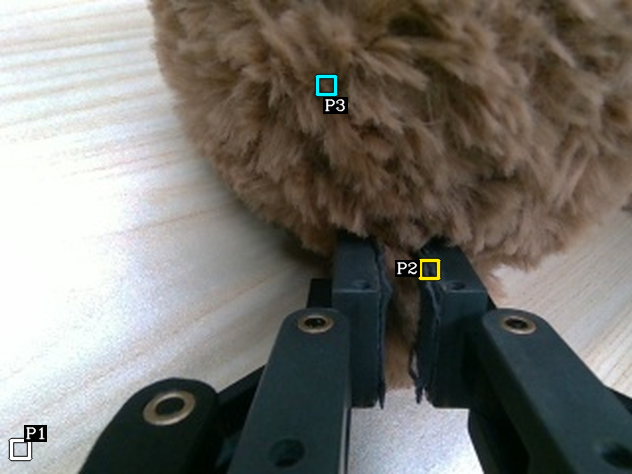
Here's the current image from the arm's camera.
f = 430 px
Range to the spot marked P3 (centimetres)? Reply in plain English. The range from the camera to the spot marked P3 is 7.4 cm.
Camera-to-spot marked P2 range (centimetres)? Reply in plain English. As far as I can tell, the spot marked P2 is 8.3 cm from the camera.
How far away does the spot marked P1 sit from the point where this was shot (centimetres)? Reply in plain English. Measured from the camera, the spot marked P1 is 8.4 cm away.
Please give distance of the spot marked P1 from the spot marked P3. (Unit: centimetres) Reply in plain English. distance from the spot marked P1 to the spot marked P3 is roughly 8.7 cm
